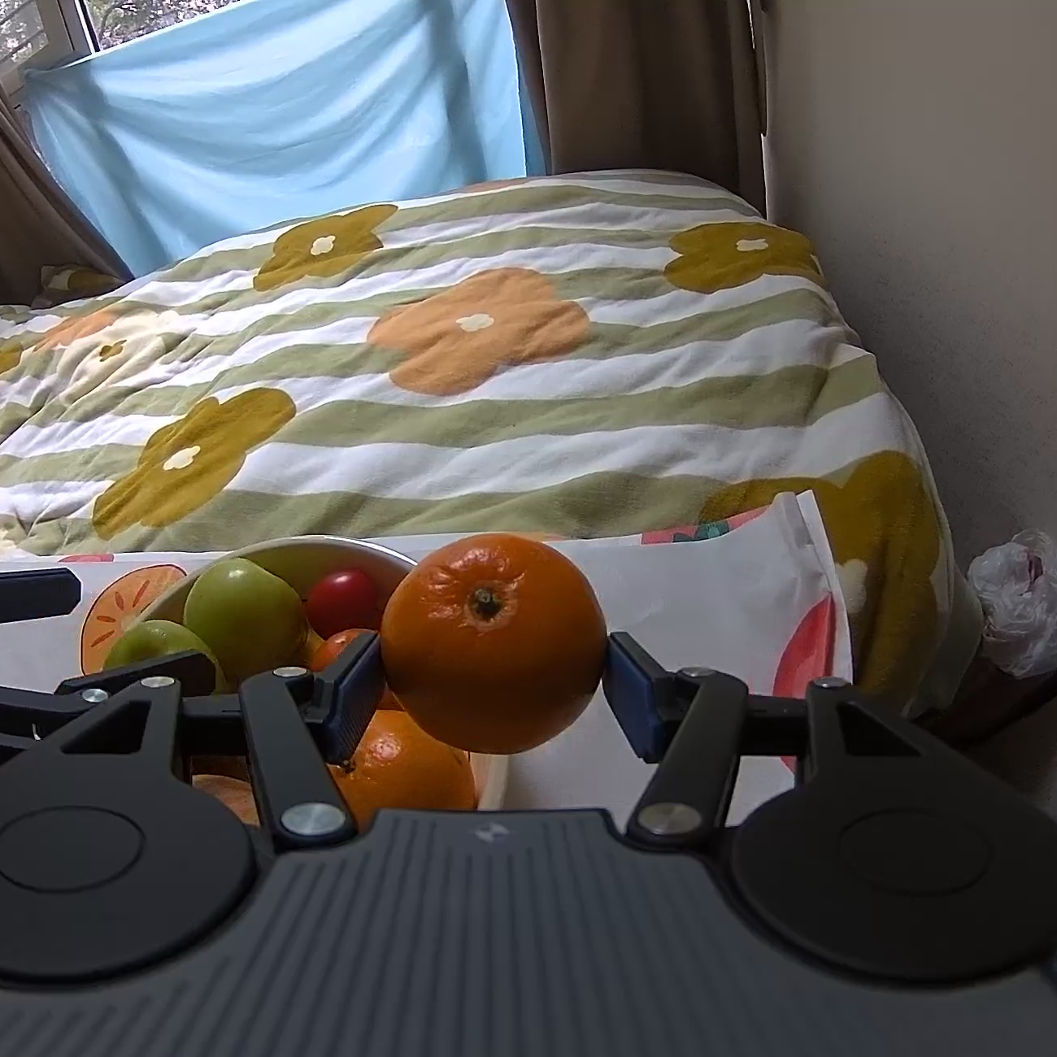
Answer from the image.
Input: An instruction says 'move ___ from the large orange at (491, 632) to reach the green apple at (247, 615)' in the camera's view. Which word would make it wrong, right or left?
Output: right
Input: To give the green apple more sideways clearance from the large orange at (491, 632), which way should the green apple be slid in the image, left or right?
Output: left
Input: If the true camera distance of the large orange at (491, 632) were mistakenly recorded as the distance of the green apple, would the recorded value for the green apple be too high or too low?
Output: too low
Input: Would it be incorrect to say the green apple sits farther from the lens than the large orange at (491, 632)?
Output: no
